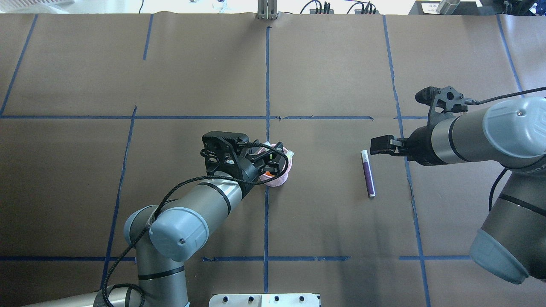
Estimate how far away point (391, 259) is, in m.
0.759
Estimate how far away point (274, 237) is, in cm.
77.2
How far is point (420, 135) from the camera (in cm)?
52.0
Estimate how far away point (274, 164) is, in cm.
57.7
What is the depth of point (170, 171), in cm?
83.3
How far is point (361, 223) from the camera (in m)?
0.789
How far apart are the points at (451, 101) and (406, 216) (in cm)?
37.7
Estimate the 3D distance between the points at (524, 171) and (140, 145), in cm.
85.7
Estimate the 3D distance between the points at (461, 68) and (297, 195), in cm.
69.0
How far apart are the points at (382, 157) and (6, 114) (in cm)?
112.2
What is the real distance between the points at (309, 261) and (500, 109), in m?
0.539
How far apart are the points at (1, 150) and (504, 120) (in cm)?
117.0
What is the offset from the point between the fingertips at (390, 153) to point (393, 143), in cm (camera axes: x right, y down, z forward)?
-3.7, -1.9, -10.9
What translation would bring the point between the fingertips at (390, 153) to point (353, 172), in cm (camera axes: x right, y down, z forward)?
-3.9, 5.4, 16.5
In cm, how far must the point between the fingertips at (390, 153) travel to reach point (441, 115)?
17.8
